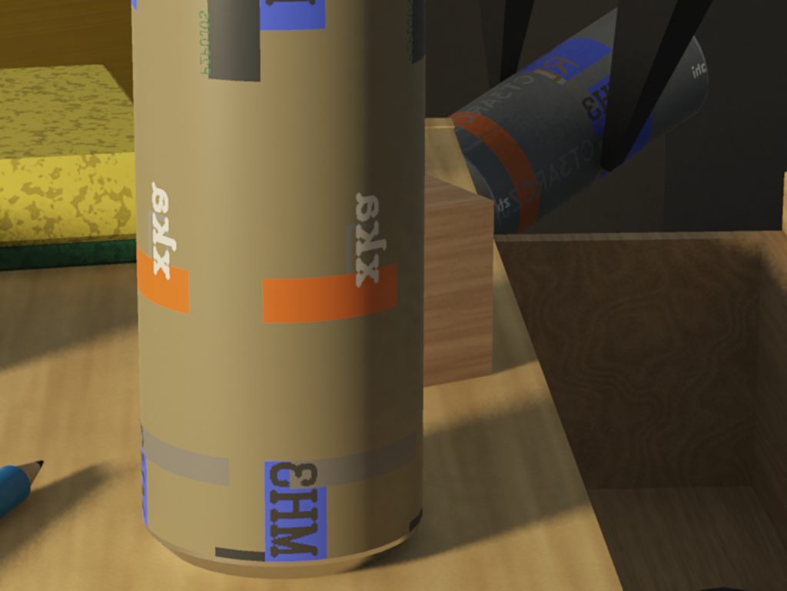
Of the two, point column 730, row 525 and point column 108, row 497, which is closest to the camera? Point column 108, row 497
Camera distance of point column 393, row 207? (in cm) 53.5 cm
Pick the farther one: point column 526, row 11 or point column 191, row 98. Point column 526, row 11
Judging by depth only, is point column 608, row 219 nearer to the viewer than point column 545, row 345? No
